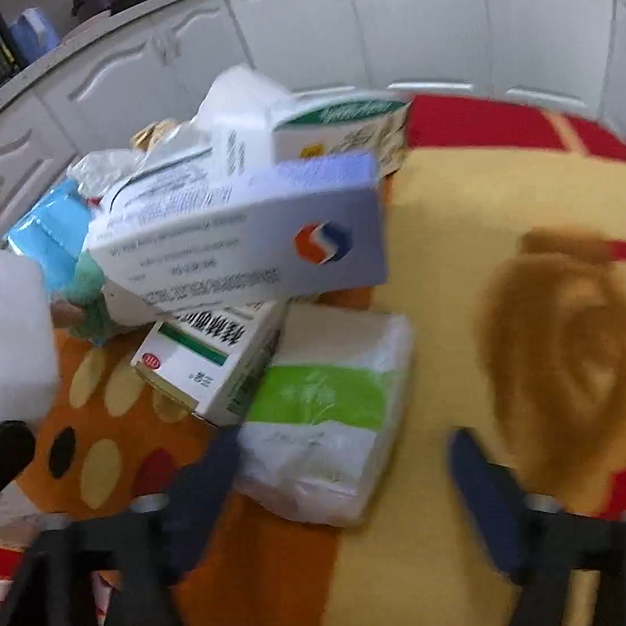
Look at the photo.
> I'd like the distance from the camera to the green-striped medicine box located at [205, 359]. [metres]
It's roughly 0.124 m from the lens.
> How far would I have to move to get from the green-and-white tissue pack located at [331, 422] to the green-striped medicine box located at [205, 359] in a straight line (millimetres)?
Estimated: 53 mm.
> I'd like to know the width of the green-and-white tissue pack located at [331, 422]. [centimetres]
Around 4.9 cm, I'd say.
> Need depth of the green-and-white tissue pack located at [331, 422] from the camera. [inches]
It's 4.3 in away.
